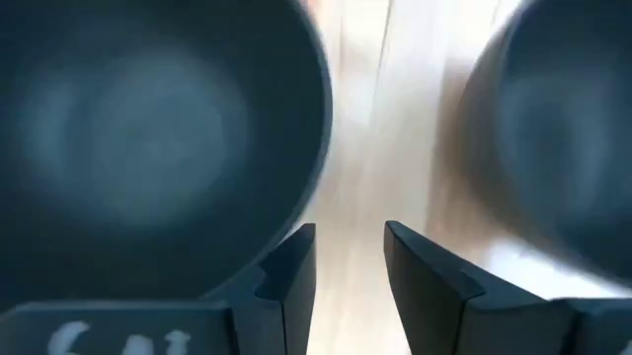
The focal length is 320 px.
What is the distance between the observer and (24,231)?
0.13 meters

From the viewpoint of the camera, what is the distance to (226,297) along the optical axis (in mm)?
57

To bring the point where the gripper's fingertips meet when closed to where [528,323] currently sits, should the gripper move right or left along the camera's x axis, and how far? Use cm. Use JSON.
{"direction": "right", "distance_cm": 1.8}

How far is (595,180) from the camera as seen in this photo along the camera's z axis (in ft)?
0.61

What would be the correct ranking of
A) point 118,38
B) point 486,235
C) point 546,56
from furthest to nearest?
point 486,235
point 546,56
point 118,38

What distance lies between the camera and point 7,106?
0.13 meters

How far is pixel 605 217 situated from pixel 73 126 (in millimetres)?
280

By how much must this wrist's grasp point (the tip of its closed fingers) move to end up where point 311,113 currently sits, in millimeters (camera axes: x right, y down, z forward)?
(-13, -45, 16)

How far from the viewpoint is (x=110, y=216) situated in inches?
5.91

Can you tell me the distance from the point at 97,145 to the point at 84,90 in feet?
0.09

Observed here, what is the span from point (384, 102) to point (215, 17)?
0.11m

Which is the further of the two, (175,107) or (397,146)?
(397,146)

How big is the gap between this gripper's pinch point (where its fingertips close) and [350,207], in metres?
0.08

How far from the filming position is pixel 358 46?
19.9 cm

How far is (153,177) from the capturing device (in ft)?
0.52

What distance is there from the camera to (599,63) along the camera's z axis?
18.0cm

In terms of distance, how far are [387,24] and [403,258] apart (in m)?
0.17

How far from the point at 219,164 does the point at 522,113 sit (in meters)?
0.18

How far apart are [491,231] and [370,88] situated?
0.12 m

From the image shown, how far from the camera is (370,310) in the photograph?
0.604 feet

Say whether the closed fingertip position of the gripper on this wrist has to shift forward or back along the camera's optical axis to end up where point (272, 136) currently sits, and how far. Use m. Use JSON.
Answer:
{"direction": "forward", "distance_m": 0.041}

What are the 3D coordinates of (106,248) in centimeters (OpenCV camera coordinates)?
(-9.3, 3.0, 13.8)

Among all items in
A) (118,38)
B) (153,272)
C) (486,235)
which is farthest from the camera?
(486,235)

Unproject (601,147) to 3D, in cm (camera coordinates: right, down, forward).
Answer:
(17.2, -2.0, 19.2)

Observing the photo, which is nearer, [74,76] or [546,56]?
[74,76]

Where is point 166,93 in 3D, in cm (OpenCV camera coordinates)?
(-7.9, -4.5, 16.4)
